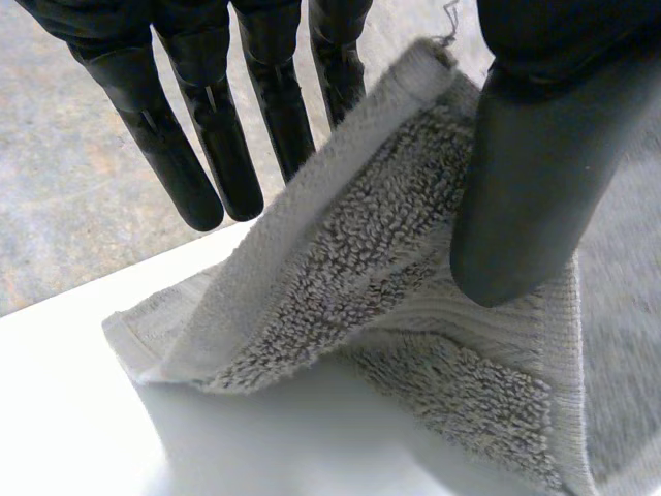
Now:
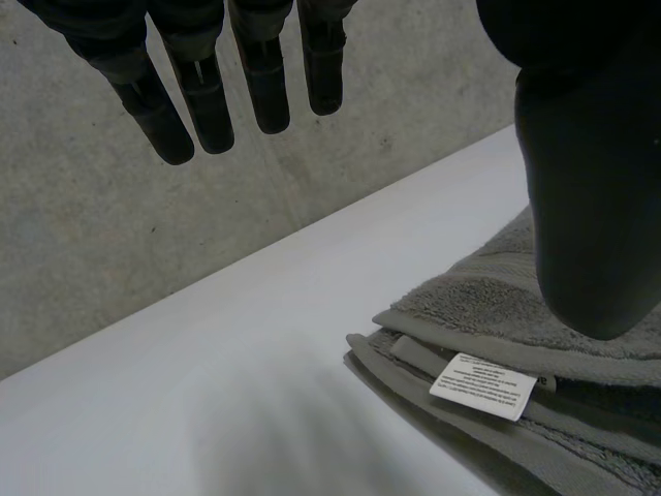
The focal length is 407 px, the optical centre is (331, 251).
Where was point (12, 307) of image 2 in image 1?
[46, 233]
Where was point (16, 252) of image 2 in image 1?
[54, 178]
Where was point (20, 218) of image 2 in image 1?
[62, 144]
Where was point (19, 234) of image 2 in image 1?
[59, 160]
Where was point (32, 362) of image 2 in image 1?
[60, 291]
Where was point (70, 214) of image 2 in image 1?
[110, 146]
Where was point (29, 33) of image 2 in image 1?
out of view
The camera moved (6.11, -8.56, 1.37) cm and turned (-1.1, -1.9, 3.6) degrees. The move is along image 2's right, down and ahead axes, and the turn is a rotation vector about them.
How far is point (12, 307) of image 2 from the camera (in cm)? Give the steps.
In image 1: (46, 233)
Lens distortion: small
With the camera's turn undone = (46, 233) rotated by (1.1, 1.9, -3.6) degrees = (65, 243)
Disparity in y = 243 - 307 = -64 px
Pixels from centre = 243 - 251 = -8 px
Depth = (focal length × move down - pixels from centre × move ahead) / disparity = (407 × (-8.56) - (-8) × 1.37) / (-64) = (-3483.92 - (-10.96)) / (-64) = -3472.96 / (-64) = 54.3 cm
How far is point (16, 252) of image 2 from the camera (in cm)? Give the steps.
In image 1: (54, 178)
Lens distortion: small
With the camera's turn undone = (54, 178) rotated by (1.1, 1.9, -3.6) degrees = (68, 188)
Disparity in y = 188 - 252 = -64 px
Pixels from centre = 188 - 251 = -63 px
Depth = (focal length × move down - pixels from centre × move ahead) / disparity = (407 × (-8.56) - (-63) × 1.37) / (-64) = (-3483.92 - (-86.31)) / (-64) = -3397.61 / (-64) = 53.1 cm
